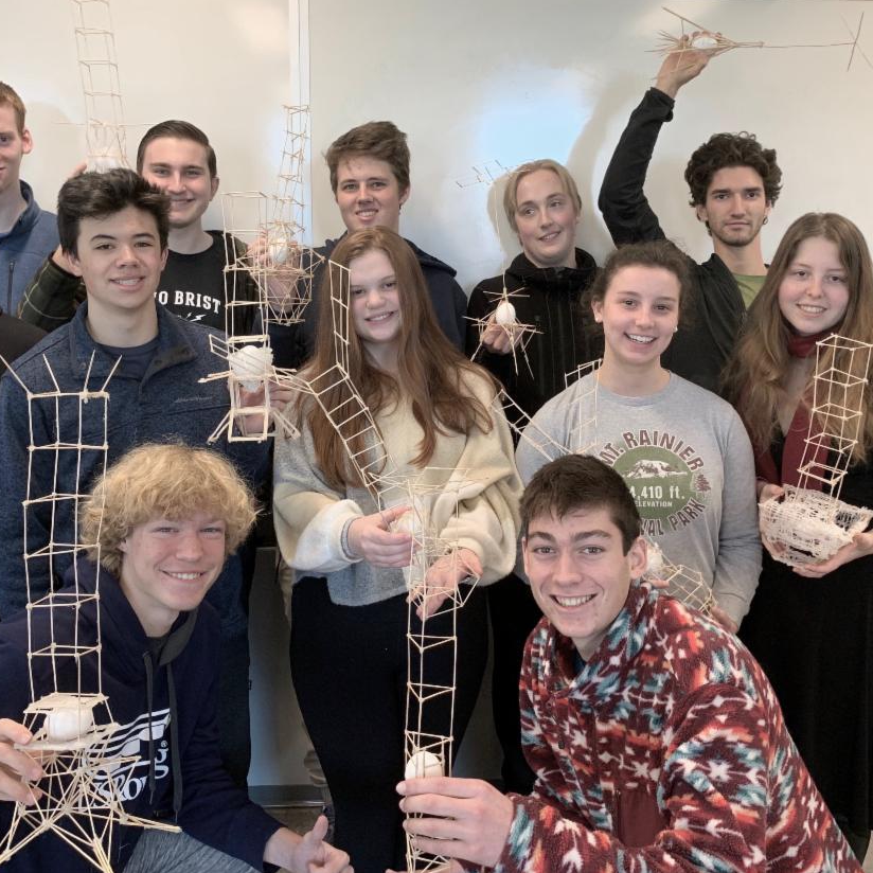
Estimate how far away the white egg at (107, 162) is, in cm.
237.0
